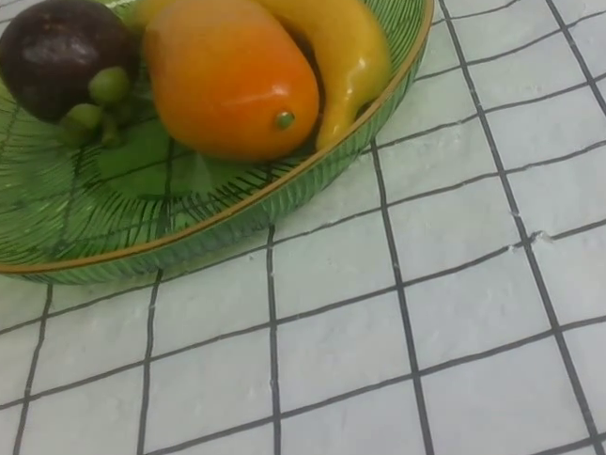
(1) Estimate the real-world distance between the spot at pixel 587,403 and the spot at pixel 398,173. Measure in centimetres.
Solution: 13.3
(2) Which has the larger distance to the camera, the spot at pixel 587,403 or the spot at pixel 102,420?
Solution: spot at pixel 102,420
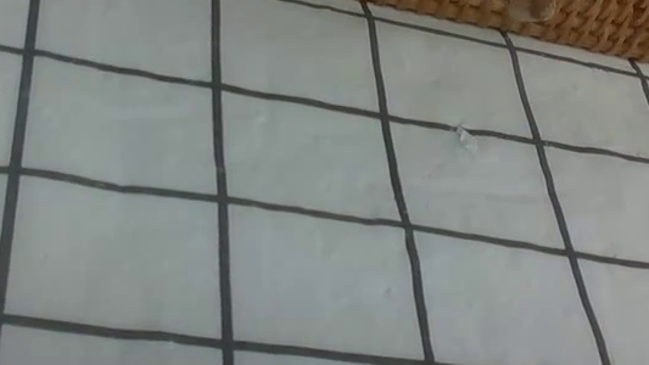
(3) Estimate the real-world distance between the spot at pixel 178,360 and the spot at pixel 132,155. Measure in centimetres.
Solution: 5.7
